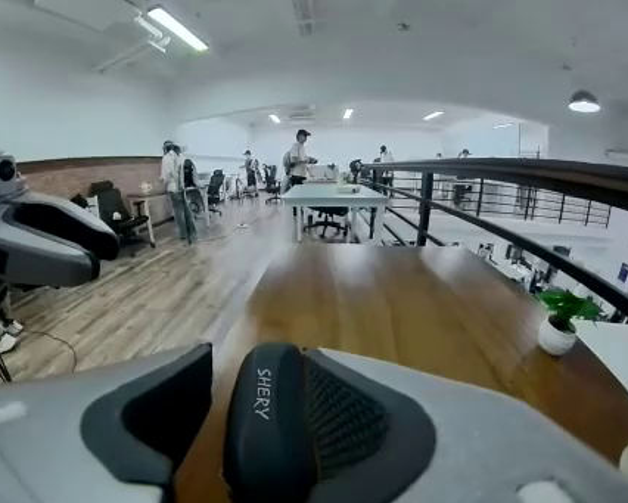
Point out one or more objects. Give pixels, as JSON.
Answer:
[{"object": "case", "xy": [267, 453]}]

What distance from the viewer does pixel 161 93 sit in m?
2.89

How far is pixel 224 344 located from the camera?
0.929ft

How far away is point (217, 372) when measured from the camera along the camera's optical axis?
237 millimetres

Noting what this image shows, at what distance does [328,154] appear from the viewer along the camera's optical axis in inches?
192.33

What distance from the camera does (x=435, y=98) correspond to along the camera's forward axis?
2918 mm

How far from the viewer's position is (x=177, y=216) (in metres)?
2.77

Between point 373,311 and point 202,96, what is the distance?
4369 millimetres

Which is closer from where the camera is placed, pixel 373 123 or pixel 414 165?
pixel 414 165

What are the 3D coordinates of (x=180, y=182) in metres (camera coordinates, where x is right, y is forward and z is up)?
(-1.728, 2.500, 0.925)

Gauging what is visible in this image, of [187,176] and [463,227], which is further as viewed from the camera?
[463,227]

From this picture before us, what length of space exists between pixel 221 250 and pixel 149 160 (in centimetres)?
236.4

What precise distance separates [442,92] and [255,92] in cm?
293.2

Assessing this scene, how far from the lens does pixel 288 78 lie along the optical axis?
2937 millimetres

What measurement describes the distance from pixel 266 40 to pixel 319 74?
1039 millimetres

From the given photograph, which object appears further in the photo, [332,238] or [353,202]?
[332,238]

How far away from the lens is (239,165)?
192.39 inches

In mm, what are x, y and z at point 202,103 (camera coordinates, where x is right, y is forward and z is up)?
(-1843, 3122, 2629)
